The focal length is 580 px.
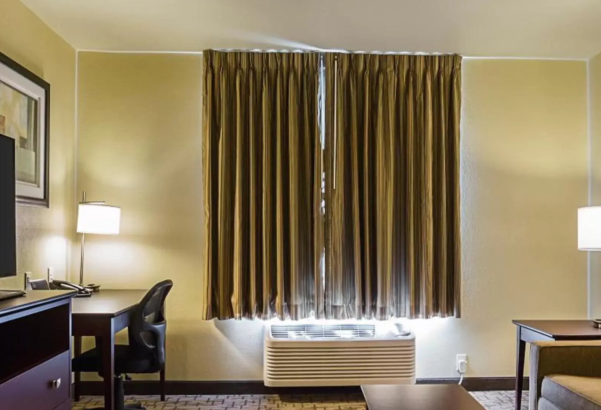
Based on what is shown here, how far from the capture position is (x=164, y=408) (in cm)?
395

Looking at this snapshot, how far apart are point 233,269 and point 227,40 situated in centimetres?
157

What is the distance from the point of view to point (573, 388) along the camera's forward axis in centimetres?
259

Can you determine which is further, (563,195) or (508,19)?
(563,195)

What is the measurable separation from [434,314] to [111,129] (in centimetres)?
271

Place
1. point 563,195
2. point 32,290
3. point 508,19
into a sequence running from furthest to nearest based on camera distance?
point 563,195 > point 508,19 > point 32,290

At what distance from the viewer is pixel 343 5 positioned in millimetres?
3465

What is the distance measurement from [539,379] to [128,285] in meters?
2.88

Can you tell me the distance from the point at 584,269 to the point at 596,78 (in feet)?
4.68

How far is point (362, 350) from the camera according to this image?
13.2 feet

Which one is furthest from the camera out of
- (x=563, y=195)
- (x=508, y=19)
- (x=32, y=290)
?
(x=563, y=195)

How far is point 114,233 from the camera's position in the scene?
413 centimetres

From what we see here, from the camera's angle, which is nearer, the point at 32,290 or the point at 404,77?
the point at 32,290

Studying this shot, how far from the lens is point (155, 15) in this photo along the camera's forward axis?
12.2 feet

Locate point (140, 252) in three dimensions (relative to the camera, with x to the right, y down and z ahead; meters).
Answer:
(-1.15, 0.36, 4.34)

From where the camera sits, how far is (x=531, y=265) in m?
4.26

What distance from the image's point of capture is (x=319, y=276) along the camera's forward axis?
4.17 m

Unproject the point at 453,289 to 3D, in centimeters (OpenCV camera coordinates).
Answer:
(113, 63, 417)

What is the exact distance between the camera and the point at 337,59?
4.31 meters

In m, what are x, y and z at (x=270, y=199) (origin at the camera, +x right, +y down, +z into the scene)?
(-0.20, -0.03, 4.24)

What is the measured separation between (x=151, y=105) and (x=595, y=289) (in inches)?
140

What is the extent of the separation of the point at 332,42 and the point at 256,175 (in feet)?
3.52

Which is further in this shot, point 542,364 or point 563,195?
point 563,195
